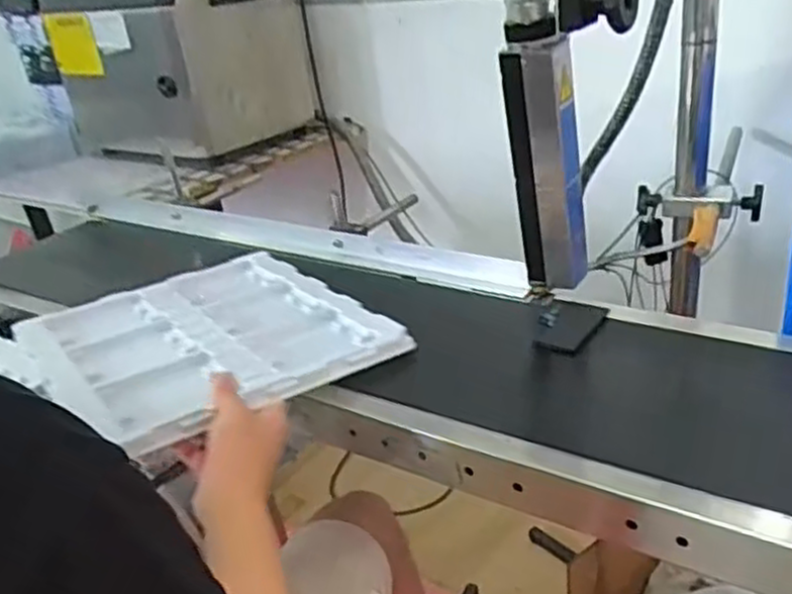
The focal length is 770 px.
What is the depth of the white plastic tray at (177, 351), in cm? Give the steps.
Edge pixels: (16, 325), (413, 348)
True size ≈ 37.2 cm
Apparent size = √((413 - 16)² + (348 - 325)²) = 398 px
Distance = focal length × true size / apparent size = 770 × 37.2 / 398 = 72.0 cm
